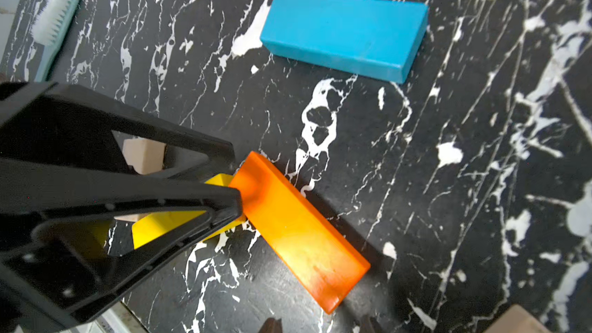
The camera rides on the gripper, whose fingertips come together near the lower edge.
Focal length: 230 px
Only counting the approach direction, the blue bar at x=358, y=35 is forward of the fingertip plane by 0.077 meters.
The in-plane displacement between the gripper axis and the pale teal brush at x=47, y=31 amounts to 0.315 meters to the left and 0.126 meters up.
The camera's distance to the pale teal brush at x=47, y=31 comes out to 0.266 meters.
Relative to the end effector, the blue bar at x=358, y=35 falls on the right.
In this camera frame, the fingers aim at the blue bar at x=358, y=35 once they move up.
